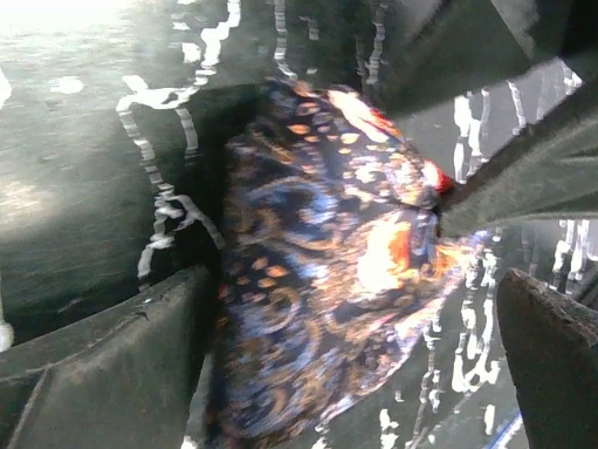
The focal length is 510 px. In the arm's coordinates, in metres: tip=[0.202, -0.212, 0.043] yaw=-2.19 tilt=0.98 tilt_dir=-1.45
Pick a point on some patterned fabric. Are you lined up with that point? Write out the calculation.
Patterned fabric: at (343, 271)
Spot straight below the gripper: (352, 277)
Gap right in the picture ≈ -0.016 m
Gap up in the picture ≈ 0.011 m
Picture right, in the arm's axes = (cos(yaw), sin(yaw)) = (cos(-2.19), sin(-2.19)) = (-0.580, -0.814)
Picture up, in the arm's axes = (-sin(yaw), cos(yaw)) = (0.814, -0.580)
Move = gap right × picture right + gap up × picture up = -0.016 × (-0.580, -0.814) + 0.011 × (0.814, -0.580) = (0.018, 0.007) m
Target = tip + move = (0.202, -0.212) + (0.018, 0.007) = (0.220, -0.205) m
Distance to move = √(0.018² + 0.007²) = 0.019 m
Lined up (within 0.02 m)? 0.019 < 0.02, so yes
